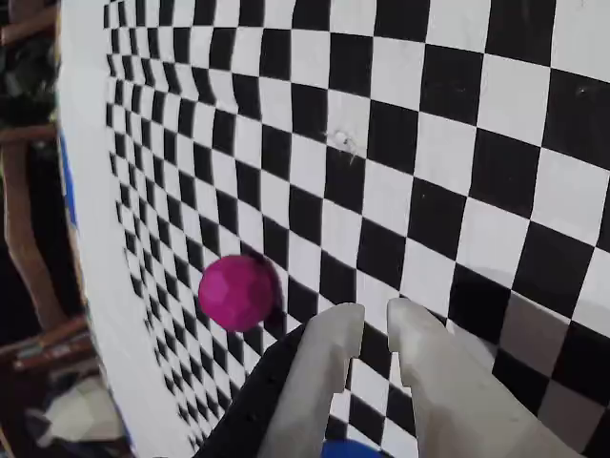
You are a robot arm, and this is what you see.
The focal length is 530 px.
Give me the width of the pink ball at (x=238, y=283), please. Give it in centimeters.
I'd estimate 3 cm.
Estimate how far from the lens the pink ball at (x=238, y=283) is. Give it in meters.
I'd say 0.21 m.
